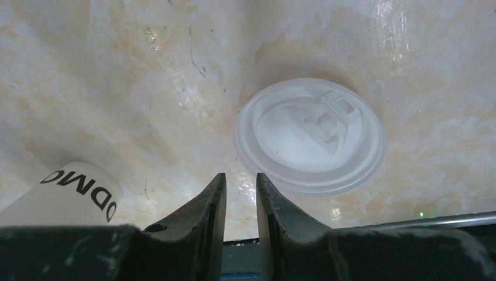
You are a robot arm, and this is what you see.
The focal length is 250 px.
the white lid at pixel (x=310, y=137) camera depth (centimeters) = 18
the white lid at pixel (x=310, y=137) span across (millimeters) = 106
